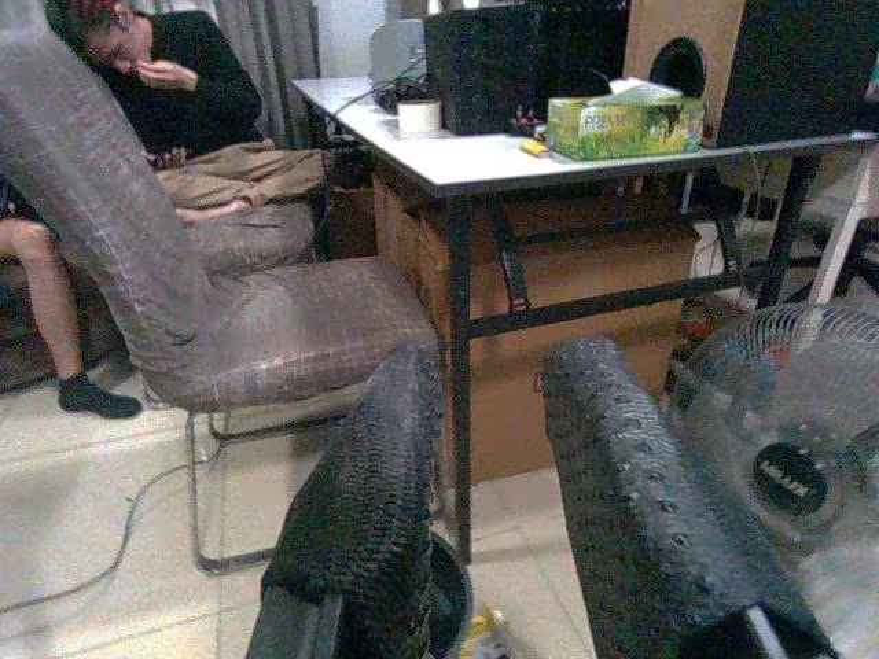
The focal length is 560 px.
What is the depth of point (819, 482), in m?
0.687
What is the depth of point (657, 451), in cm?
6.6
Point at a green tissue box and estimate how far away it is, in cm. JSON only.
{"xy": [624, 121], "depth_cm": 72.0}
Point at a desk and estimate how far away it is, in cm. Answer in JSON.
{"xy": [551, 157], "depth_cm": 75.8}
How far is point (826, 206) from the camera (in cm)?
91.9
